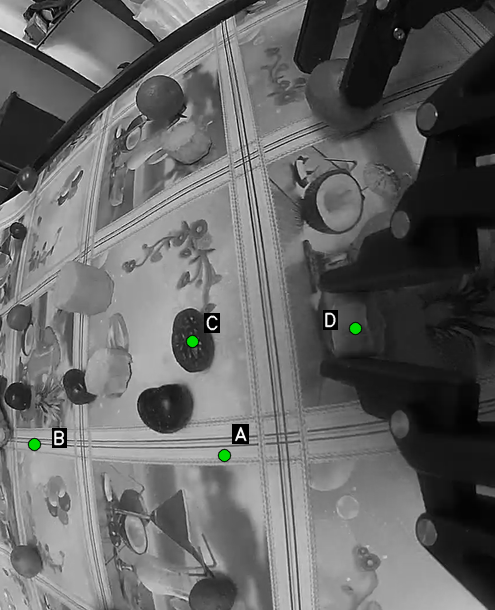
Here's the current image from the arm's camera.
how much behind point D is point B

14.5 centimetres

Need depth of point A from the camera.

15.3 centimetres

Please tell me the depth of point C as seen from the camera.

16.2 centimetres

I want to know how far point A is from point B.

21.0 centimetres

